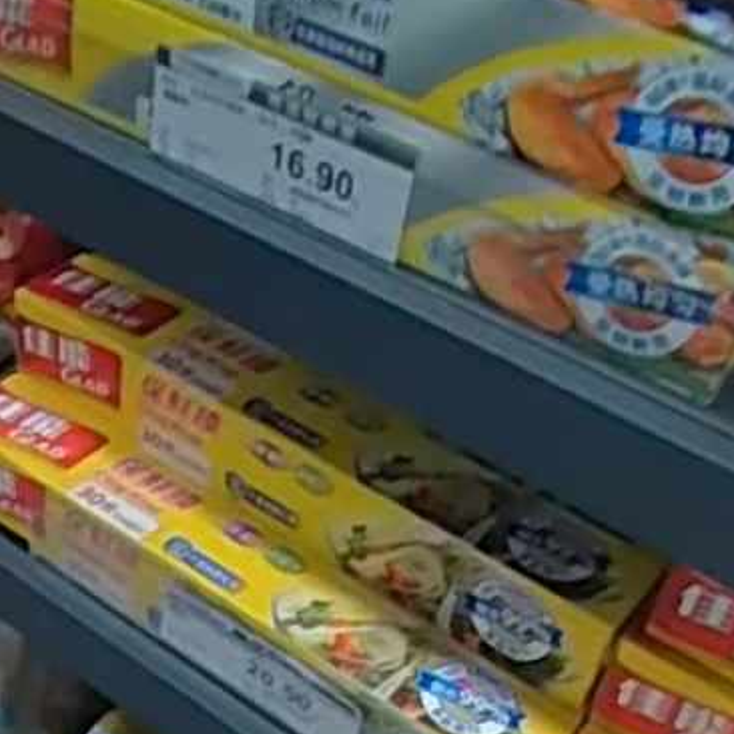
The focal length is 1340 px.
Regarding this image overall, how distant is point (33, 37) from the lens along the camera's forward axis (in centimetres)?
48.5

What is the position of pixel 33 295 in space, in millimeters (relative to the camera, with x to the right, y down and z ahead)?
(-155, -34, 618)

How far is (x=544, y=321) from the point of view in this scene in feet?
1.343

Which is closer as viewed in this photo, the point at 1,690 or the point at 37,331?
the point at 37,331

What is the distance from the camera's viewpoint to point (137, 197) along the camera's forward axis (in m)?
0.465

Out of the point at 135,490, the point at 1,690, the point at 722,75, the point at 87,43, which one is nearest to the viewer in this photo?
the point at 722,75

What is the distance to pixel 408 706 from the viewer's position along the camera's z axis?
513 mm

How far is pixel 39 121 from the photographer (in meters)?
0.486

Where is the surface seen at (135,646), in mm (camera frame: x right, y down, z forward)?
(-102, 123, 578)

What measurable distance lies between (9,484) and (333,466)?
159 millimetres

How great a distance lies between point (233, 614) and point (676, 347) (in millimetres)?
229

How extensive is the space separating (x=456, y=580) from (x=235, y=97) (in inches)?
8.32

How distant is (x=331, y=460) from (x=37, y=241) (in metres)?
0.193

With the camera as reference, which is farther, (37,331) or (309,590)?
(37,331)

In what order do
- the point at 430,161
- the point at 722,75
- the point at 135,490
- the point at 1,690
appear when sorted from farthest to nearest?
the point at 1,690, the point at 135,490, the point at 430,161, the point at 722,75

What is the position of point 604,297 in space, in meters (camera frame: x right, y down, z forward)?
(0.067, -0.019, 0.394)

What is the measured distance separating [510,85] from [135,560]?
0.921 feet

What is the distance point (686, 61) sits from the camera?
13.79 inches

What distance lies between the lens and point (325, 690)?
52.6 cm

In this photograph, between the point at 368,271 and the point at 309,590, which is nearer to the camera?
the point at 368,271

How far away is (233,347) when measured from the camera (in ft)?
1.990

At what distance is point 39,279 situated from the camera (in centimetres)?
62.9

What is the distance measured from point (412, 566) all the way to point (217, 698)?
0.102m
